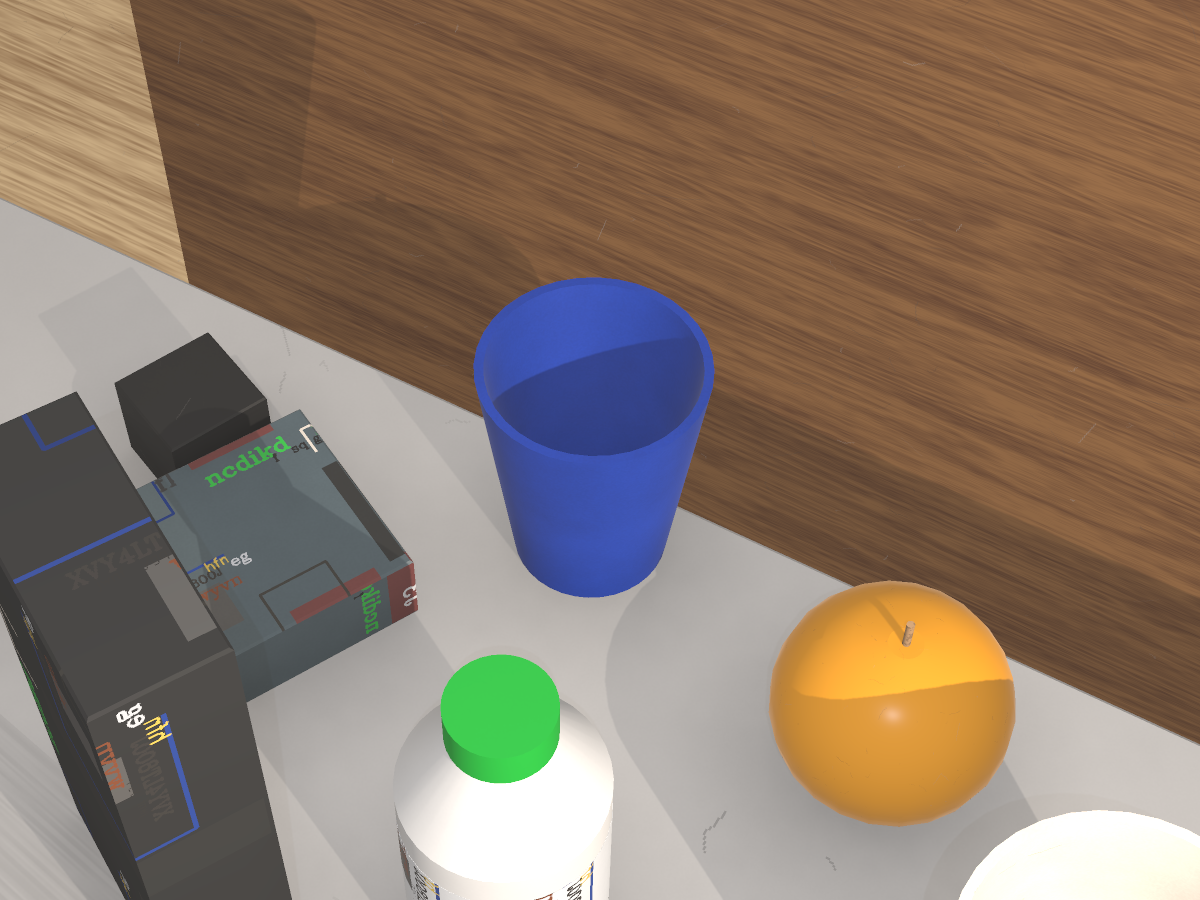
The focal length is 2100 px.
Question: Can you tell me whether the bottle seen at (x=504, y=792) or the box seen at (x=283, y=550) is closer to the camera?
Answer: bottle

Question: From the camera, how far is the cup seen at (x=592, y=401), in m?
Answer: 0.704

Question: the depth at the block seen at (x=189, y=405), in m?
Answer: 0.702

Question: What distance separates the surface at (x=274, y=673) from the box seen at (x=283, y=550), in m?
Answer: 0.039

Question: How far is the surface at (x=209, y=584) from me, looking through this camera, in m?
Answer: 0.667

Question: Compare the depth of the surface at (x=420, y=122) and the surface at (x=274, y=673); which is closer to the camera?
Answer: surface at (x=274, y=673)

Question: How far does the surface at (x=178, y=889) lie from the point of view of this shot, in m?
Answer: 0.537

